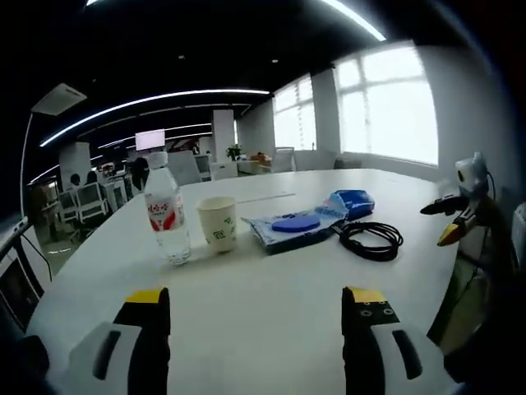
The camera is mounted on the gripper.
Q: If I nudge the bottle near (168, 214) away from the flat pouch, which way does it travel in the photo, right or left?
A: left
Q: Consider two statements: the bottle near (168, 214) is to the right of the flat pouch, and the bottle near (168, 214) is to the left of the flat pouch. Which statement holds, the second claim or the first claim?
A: the second claim
